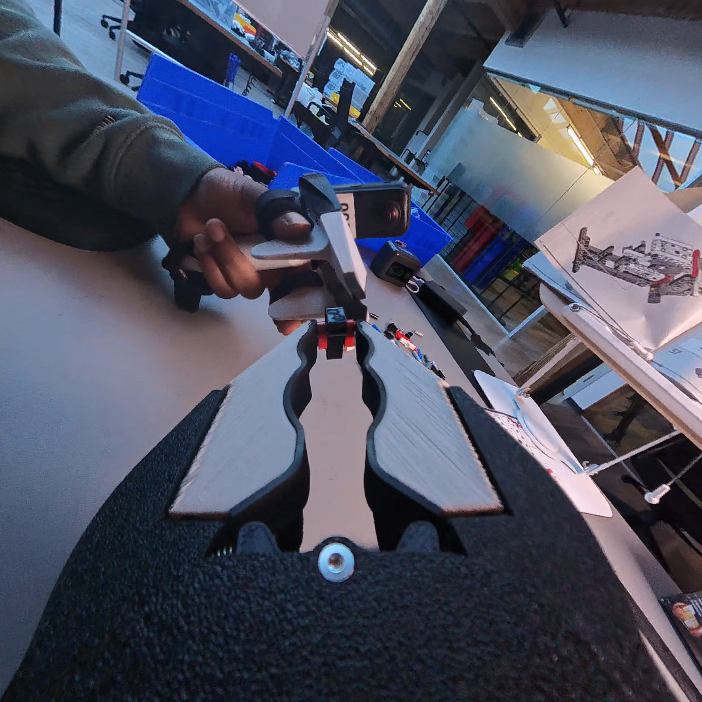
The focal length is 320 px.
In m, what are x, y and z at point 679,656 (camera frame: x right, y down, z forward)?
(0.316, 0.294, 0.314)

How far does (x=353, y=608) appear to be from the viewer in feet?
0.15

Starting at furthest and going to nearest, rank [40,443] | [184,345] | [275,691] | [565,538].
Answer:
[184,345], [40,443], [565,538], [275,691]

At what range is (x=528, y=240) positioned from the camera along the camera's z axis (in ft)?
14.08

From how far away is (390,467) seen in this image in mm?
72

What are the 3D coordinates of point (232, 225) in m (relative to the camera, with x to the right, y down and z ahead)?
(-0.088, -0.092, 0.236)

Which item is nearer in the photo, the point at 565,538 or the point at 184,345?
the point at 565,538

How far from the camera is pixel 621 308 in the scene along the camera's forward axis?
40.1 centimetres

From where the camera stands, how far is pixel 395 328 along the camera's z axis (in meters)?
0.47

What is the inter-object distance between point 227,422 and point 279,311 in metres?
0.14

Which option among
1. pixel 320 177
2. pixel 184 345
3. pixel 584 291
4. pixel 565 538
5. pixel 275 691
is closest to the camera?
pixel 275 691

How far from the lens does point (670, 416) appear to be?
36.0 centimetres

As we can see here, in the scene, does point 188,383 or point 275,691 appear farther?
point 188,383

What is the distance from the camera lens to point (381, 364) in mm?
107

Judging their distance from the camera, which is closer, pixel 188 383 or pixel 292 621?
pixel 292 621

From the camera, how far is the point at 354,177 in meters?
0.60

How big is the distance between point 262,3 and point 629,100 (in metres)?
3.89

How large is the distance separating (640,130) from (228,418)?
5.45 meters

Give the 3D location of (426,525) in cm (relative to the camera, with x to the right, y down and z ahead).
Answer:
(1.4, 3.3, 6.0)

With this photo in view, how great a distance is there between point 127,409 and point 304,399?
0.14 m

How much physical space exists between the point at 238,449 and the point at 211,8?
319.3 cm

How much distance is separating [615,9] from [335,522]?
242.25 inches

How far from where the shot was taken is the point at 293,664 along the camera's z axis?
0.04 meters
